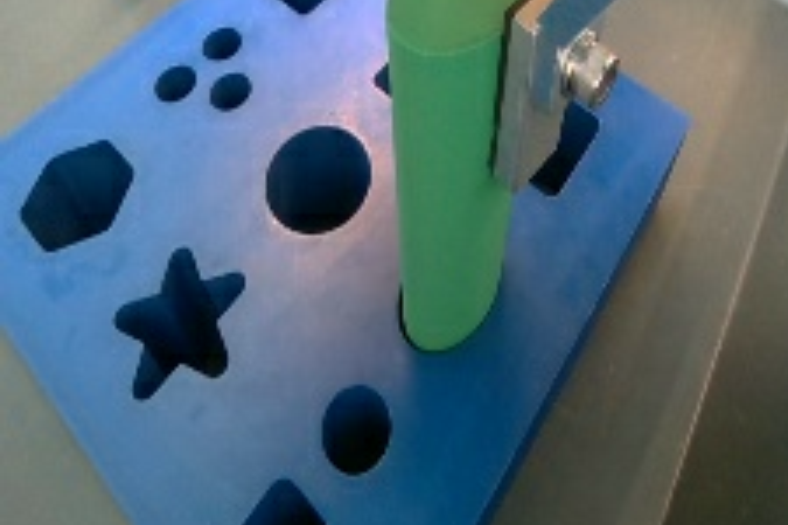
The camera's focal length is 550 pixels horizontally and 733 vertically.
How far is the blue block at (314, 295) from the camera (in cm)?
21.9
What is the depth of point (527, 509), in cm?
22.0
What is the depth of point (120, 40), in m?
0.341
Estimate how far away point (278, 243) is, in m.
0.215
